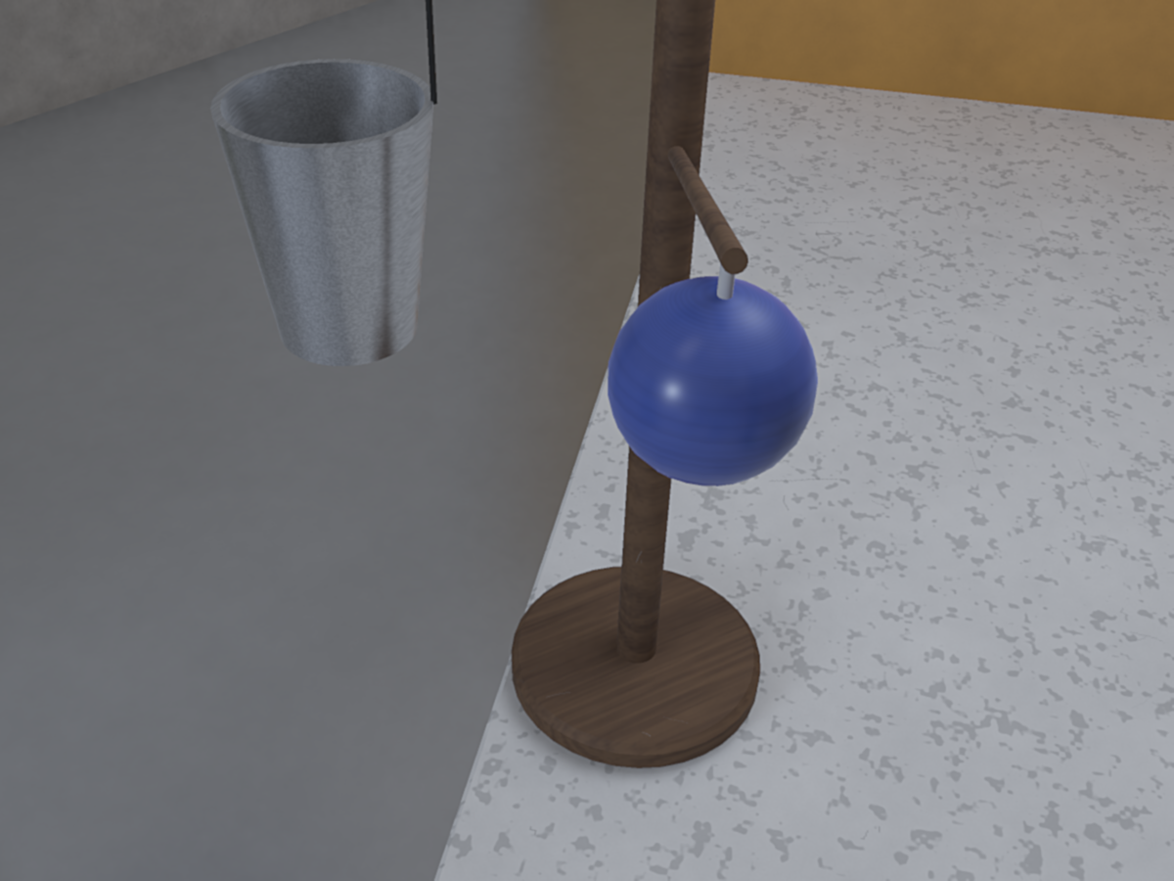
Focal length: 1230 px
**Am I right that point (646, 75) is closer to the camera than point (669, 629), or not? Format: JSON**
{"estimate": false}

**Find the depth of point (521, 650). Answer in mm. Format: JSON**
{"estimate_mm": 505}

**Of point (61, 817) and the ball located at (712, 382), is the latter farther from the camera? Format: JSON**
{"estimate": false}

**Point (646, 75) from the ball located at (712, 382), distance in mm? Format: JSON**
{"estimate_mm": 2556}

